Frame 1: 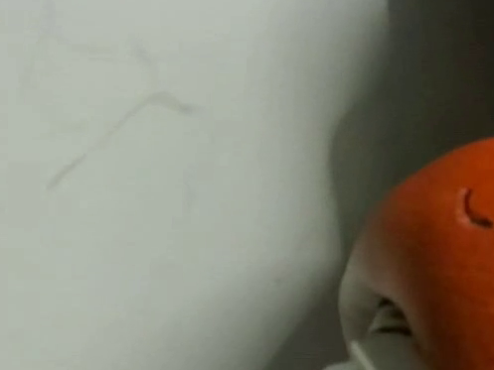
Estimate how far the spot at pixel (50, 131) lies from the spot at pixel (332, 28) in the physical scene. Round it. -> about 3 inches
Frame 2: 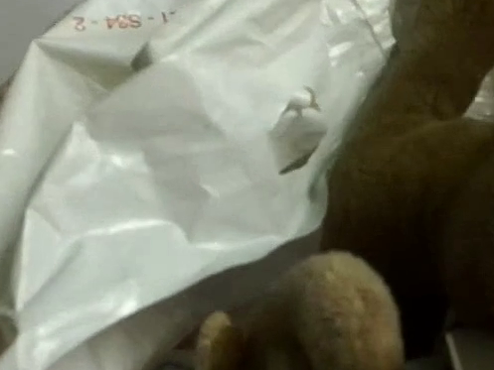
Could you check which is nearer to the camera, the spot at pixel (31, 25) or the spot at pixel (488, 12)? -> the spot at pixel (488, 12)
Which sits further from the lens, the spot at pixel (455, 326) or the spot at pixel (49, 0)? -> the spot at pixel (49, 0)
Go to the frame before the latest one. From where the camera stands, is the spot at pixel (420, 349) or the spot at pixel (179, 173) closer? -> the spot at pixel (420, 349)
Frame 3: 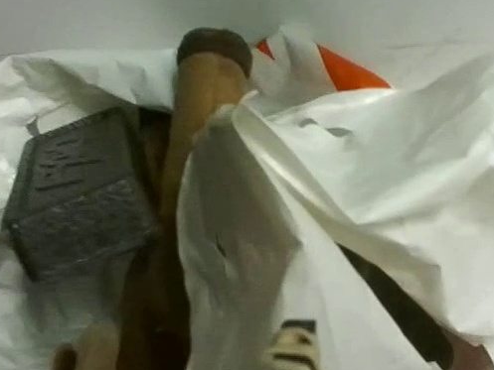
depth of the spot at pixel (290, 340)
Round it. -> about 6 inches
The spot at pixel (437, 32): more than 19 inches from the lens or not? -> no
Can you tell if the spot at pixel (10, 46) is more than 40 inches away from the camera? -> no
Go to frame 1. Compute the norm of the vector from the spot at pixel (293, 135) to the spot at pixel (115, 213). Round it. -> about 2 inches
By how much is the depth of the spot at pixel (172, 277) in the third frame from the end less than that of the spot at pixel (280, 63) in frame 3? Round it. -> 6 inches
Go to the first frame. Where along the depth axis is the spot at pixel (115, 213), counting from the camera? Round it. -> about 8 inches
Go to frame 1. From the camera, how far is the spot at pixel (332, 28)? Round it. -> about 7 inches
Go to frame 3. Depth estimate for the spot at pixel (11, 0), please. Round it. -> about 17 inches
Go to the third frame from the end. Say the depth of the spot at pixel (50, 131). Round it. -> about 7 inches
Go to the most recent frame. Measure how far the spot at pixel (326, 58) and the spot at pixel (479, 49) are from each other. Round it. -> about 3 inches
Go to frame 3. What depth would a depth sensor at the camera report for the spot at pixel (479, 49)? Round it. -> about 12 inches
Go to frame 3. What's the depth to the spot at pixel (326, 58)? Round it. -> about 13 inches
